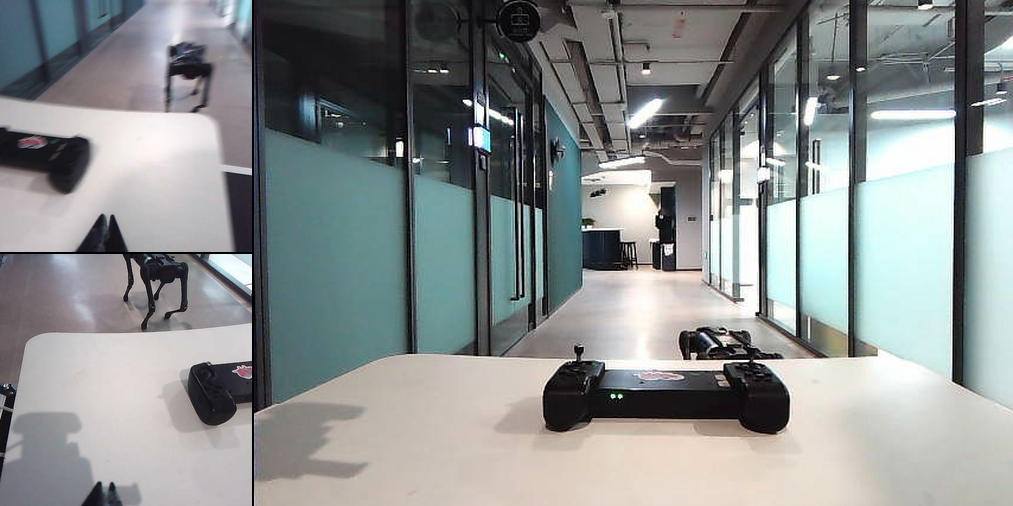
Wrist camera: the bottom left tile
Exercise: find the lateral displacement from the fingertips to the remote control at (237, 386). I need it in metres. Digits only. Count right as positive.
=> 0.173
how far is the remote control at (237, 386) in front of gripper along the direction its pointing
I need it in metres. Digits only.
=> 0.285
